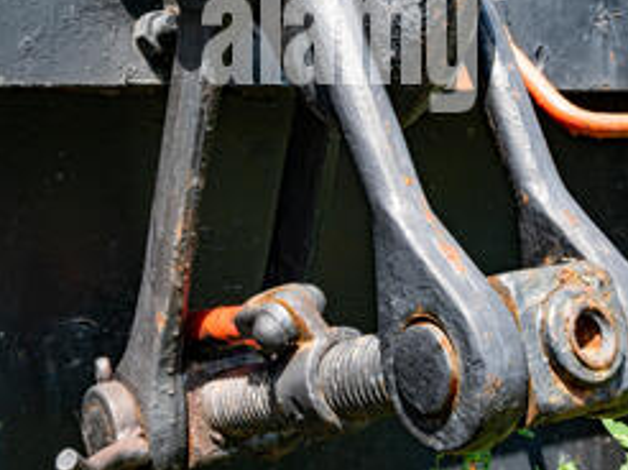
Question: I'd like to know the distance between the metal lever arm at column 412, row 243 and the bolt head at column 425, row 371. Roughly is fine. Say it as you would aloud.
Answer: Eight centimetres.

Question: What is the longest measurement of the bolt head at column 425, row 371? Roughly is fine. Say it as you would aloud.
Answer: Six centimetres.

Question: Give me the range from the camera to the metal lever arm at column 412, row 243. Roughly is fine. Say it as you would aloud.
Answer: One hundred sixteen centimetres.

